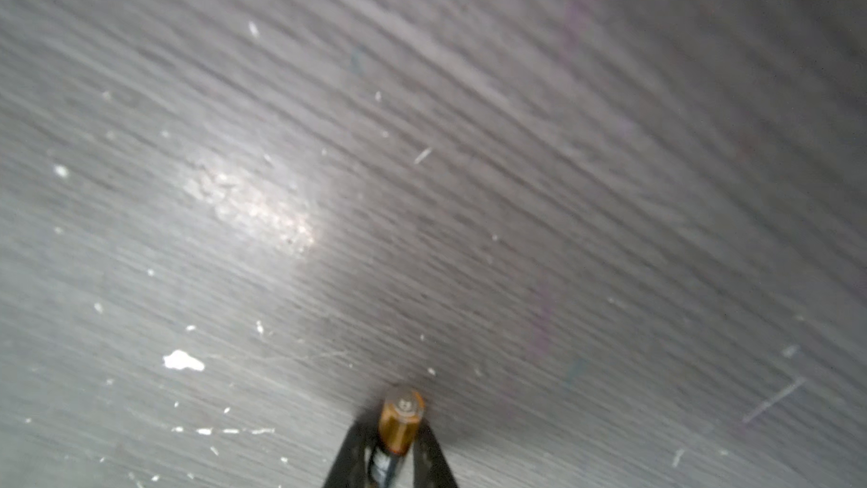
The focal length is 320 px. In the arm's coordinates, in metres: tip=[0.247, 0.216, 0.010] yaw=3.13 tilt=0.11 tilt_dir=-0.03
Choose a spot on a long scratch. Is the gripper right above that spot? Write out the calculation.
Long scratch: at (760, 408)
Where the gripper would land: (388, 442)
Error right in the picture ≈ 0.096 m
Error up in the picture ≈ 0.019 m
Picture right, in the arm's axes = (cos(yaw), sin(yaw)) = (cos(3.13), sin(3.13)) = (-1.000, 0.012)
Picture up, in the arm's axes = (-sin(yaw), cos(yaw)) = (-0.012, -1.000)
Move = error right · picture right + error up · picture up = 0.096 · (-1.000, 0.012) + 0.019 · (-0.012, -1.000) = (-0.096, -0.018) m
New position = tip + move = (0.247, 0.216) + (-0.096, -0.018) = (0.151, 0.198) m
Distance to move = √((-0.096)² + (-0.018)²) = 0.098 m
Lined up (within 0.02 m)? 0.098 ≥ 0.02, so no
